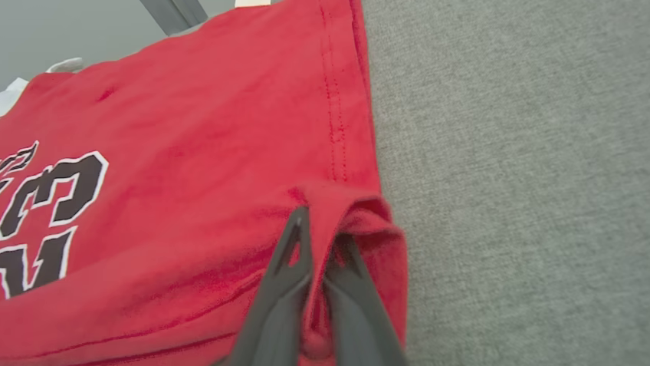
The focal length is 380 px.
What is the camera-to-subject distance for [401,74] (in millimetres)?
176

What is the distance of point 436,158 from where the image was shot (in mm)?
145

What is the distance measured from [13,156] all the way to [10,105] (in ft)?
0.35

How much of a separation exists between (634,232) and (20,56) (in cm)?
78.2

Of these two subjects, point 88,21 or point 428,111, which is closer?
point 428,111

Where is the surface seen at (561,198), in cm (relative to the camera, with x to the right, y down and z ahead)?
(7.6, 0.5, 12.4)

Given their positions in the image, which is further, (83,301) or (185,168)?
(185,168)

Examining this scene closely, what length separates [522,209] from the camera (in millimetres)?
126

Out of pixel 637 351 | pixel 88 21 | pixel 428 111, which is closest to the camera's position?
pixel 637 351

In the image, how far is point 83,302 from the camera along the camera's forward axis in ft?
0.43

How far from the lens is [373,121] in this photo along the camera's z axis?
0.16 metres

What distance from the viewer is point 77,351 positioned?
0.13m

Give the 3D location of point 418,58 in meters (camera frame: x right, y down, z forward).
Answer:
(0.044, -0.058, 0.179)

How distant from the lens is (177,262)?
0.421ft

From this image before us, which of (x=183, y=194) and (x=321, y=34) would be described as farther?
(x=321, y=34)

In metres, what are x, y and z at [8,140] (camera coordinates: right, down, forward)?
(-0.232, -0.032, 0.258)

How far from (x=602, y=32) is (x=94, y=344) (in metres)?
0.23

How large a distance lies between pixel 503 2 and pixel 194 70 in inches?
6.87

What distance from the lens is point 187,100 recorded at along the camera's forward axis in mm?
209

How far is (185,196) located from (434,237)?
0.352 feet

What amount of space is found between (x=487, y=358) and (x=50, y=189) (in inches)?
8.66

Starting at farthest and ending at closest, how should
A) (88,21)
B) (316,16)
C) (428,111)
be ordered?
(88,21), (316,16), (428,111)

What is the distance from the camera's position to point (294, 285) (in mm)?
77
